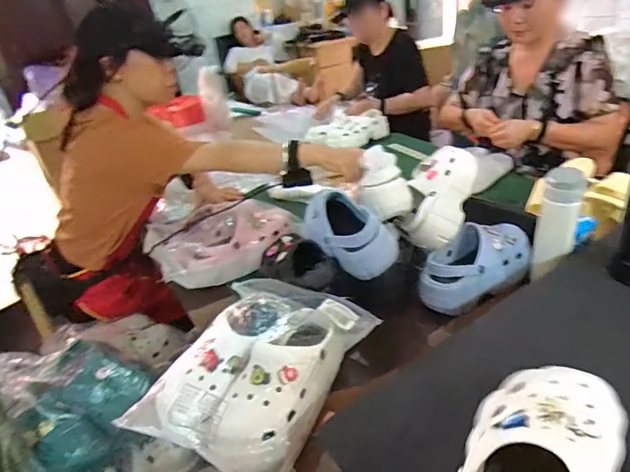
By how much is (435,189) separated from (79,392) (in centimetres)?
74.5

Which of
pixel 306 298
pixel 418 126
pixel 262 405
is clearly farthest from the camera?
pixel 418 126

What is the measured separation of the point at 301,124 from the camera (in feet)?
6.95

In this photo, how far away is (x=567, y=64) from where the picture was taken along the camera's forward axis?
119.4 centimetres

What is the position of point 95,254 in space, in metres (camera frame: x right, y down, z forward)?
(-0.518, 0.043, 1.090)

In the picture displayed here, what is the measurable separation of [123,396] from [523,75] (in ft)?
4.43

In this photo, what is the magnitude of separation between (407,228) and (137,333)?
0.69 meters

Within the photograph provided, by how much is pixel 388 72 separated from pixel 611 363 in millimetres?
1603

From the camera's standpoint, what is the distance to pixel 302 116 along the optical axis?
86.06 inches

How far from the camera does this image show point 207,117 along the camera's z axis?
6.058 ft

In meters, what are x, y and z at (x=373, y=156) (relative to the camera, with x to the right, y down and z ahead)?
(0.115, -0.156, 0.848)

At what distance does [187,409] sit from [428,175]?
1.957ft

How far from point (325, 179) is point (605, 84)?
2.701 ft

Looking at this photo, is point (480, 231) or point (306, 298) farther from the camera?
point (480, 231)

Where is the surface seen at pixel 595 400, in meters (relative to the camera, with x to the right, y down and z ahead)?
(0.258, 0.152, 0.384)

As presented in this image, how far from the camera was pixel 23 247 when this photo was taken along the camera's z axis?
1215 millimetres

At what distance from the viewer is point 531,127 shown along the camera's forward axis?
1.18m

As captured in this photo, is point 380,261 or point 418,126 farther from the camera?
point 418,126

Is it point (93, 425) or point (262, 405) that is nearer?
point (262, 405)

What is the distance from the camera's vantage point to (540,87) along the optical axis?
1.26 m

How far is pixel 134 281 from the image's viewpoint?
48.56 inches

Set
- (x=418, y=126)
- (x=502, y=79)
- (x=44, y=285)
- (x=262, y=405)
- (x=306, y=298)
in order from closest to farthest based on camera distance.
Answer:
1. (x=262, y=405)
2. (x=306, y=298)
3. (x=44, y=285)
4. (x=502, y=79)
5. (x=418, y=126)

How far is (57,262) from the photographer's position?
3.527 ft
